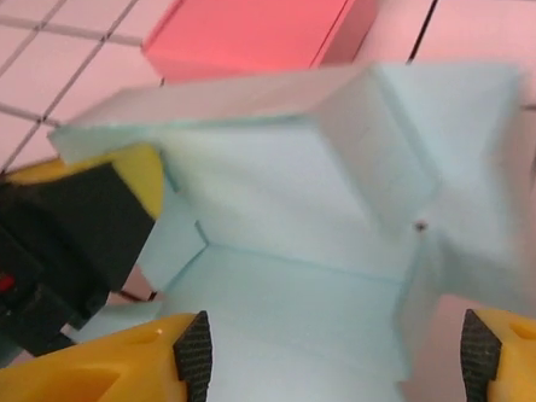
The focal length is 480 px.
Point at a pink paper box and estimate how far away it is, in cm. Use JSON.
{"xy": [240, 22], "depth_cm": 35.2}
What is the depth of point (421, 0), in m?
0.378
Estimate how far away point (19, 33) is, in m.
0.503
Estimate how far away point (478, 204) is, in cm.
16.4
